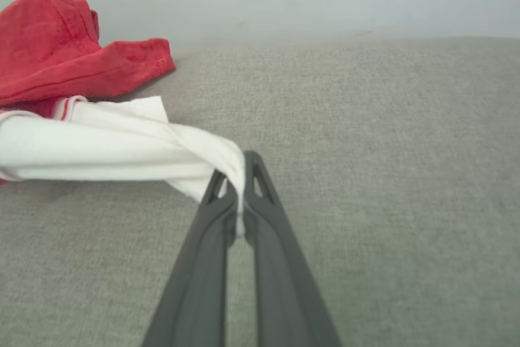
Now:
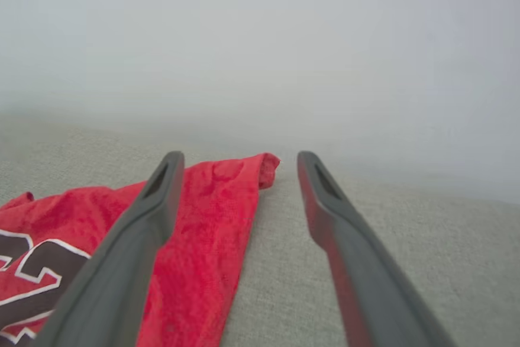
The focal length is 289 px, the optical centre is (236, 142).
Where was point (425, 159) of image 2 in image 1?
[343, 16]
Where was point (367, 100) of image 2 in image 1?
out of view
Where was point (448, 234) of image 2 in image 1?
[333, 80]
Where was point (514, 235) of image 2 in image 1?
[411, 66]
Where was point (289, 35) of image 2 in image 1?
out of view
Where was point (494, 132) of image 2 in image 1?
out of view
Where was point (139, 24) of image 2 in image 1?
out of view
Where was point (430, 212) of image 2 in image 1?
[318, 62]
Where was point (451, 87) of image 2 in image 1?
out of view
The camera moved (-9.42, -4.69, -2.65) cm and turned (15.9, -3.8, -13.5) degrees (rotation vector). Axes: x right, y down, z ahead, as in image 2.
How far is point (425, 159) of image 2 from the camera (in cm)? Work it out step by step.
Match in image 1: (343, 16)
Lens distortion: small
Without the rotation = (343, 16) rotated by (-15.9, 3.8, 13.5) degrees = (374, 129)
Parallax in x = 374 − 425 = -51 px
Pixels from centre = 374 − 236 = 138 px
Depth = (focal length × move right − pixels from centre × move ahead) ÷ parallax = (289 × (-9.42) − 138 × (-2.65)) ÷ (-51) = (-2722.38 − (-365.7)) ÷ (-51) = -2356.68 ÷ (-51) = 46.2 cm
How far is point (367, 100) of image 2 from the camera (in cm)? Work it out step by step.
Match in image 1: out of view, so can't triangulate
Depth by eye ≈ 42.1 cm
